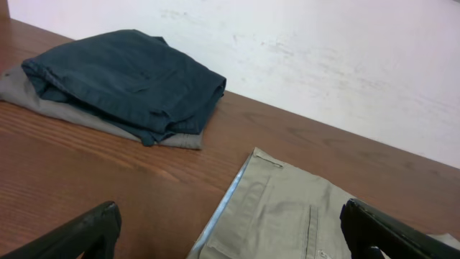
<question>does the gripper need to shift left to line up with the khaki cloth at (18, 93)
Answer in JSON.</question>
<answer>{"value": true}</answer>
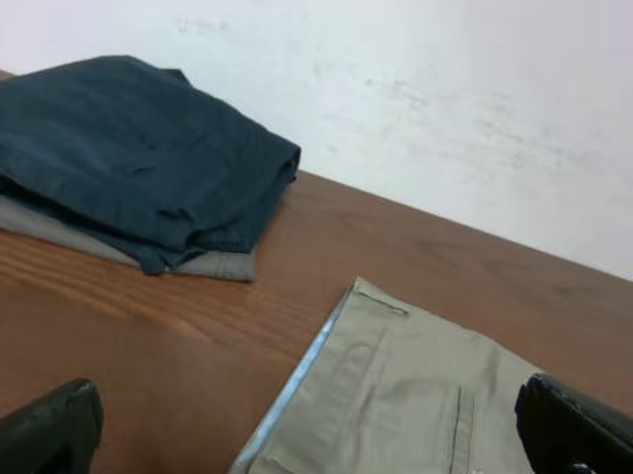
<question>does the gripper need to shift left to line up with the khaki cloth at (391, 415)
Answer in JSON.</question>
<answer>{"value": false}</answer>
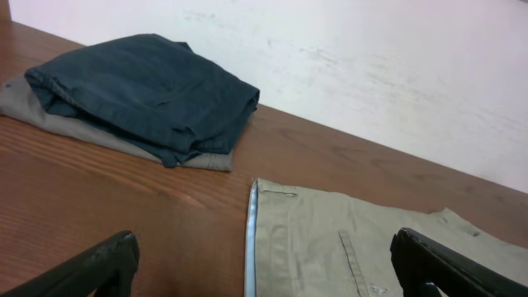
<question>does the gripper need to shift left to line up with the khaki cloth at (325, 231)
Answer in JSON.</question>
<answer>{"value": false}</answer>
